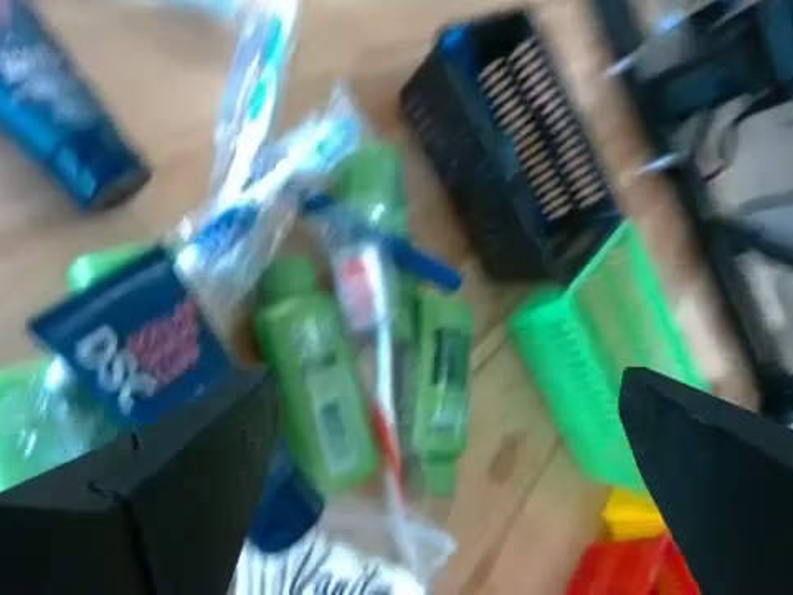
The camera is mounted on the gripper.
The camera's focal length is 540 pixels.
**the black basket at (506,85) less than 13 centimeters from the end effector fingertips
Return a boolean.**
False

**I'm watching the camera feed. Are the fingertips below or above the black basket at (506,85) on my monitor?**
Below

